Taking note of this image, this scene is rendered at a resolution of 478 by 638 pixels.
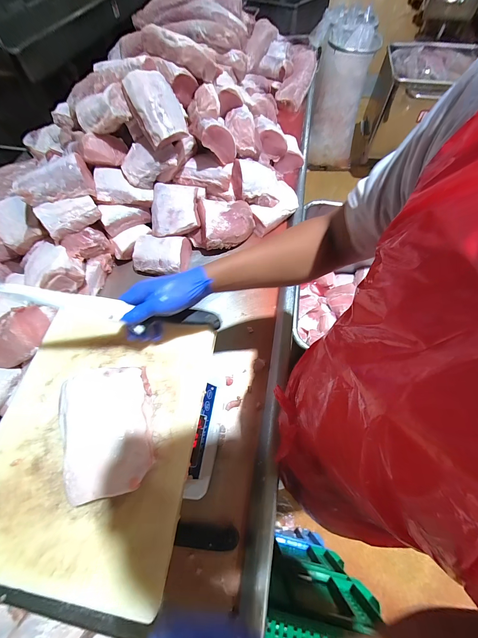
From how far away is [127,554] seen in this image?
1.011 ft

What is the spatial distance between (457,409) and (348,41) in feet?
8.558

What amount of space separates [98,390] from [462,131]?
0.458 meters

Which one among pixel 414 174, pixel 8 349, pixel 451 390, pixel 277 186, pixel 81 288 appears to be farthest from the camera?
pixel 277 186

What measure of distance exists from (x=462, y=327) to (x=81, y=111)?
93.9 cm

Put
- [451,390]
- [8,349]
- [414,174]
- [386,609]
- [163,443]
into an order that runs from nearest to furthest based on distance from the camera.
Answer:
[451,390] < [414,174] < [163,443] < [8,349] < [386,609]

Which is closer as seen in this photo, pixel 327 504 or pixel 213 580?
pixel 327 504

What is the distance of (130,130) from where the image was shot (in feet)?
2.251

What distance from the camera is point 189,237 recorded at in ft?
2.437

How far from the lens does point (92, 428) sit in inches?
13.01

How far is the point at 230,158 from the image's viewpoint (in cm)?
72.7

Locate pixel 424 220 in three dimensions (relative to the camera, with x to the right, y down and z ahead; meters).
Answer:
(0.136, -0.072, 0.181)

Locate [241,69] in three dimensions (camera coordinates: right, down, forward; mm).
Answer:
(12, -1037, 1033)

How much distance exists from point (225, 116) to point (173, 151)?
231 mm

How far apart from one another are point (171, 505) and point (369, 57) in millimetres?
2683

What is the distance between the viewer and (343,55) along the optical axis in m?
1.662

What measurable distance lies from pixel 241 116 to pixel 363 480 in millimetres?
933

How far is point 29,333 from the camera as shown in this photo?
53.7cm

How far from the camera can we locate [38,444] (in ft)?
1.229

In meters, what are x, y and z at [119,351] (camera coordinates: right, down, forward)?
(-0.208, 0.056, 0.431)

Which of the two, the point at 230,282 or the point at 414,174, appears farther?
the point at 230,282

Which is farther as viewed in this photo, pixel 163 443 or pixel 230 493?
pixel 230 493

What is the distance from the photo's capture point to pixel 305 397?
34.7 cm
